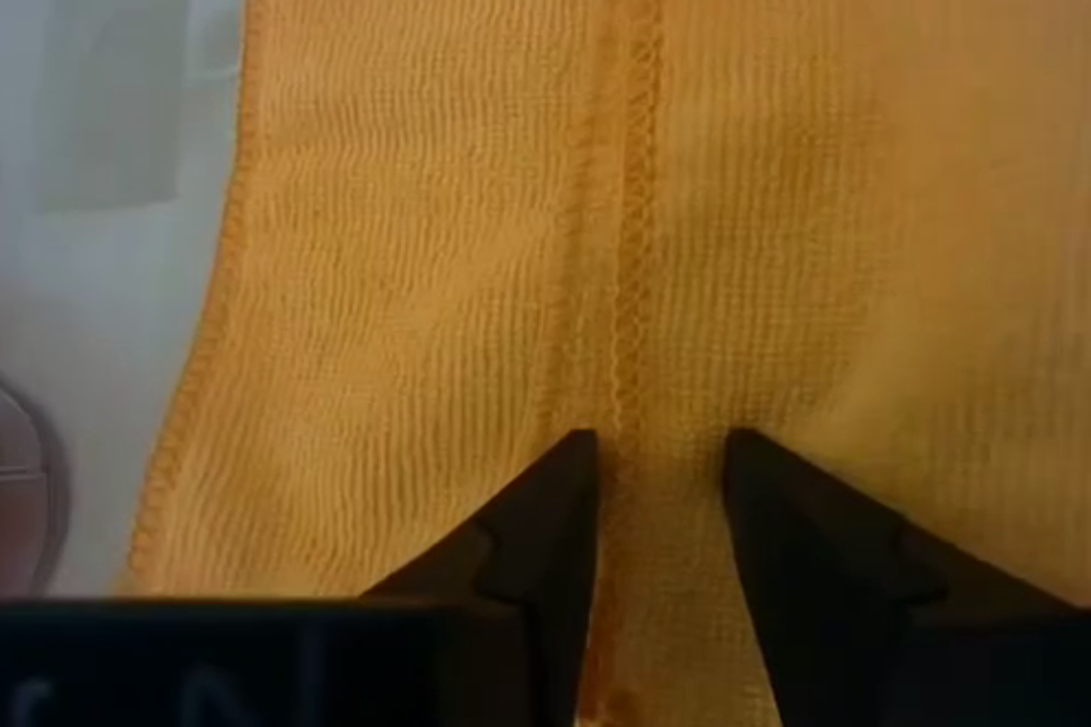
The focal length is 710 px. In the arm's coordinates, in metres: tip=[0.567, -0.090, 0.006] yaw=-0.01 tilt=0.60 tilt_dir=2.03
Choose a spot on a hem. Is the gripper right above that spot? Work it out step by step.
Hem: pixel (629, 393)
Where the gripper would land: (675, 471)
Error right in the image ≈ -0.006 m
Error up in the image ≈ 0.012 m
Image right, in the arm's axes = (cos(yaw), sin(yaw)) = (cos(-0.01), sin(-0.01)) = (1.000, -0.010)
Image up, in the arm's axes = (-sin(yaw), cos(yaw)) = (0.010, 1.000)
Move = error right · image right + error up · image up = -0.006 · (1.000, -0.010) + 0.012 · (0.010, 1.000) = (-0.006, 0.012) m
Target = tip + move = (0.567, -0.090) + (-0.006, 0.012) = (0.561, -0.078) m
Length of the move = √((-0.006)² + 0.012²) = 0.013 m
Lined up (within 0.02 m)? 0.013 < 0.02, so yes
